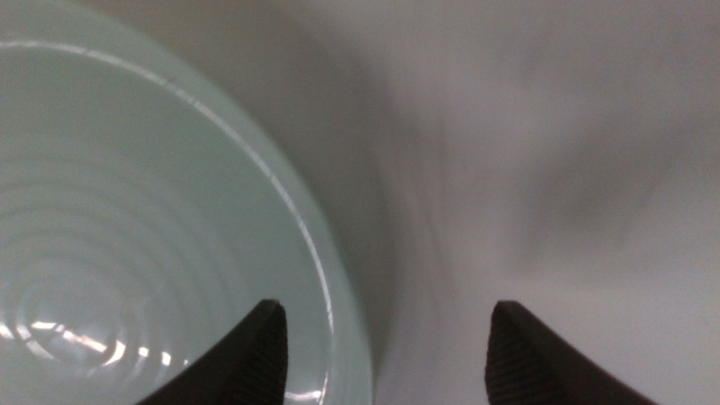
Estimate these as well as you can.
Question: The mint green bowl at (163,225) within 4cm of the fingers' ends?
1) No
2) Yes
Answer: 1)

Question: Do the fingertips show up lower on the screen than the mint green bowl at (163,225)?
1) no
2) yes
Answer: 2)

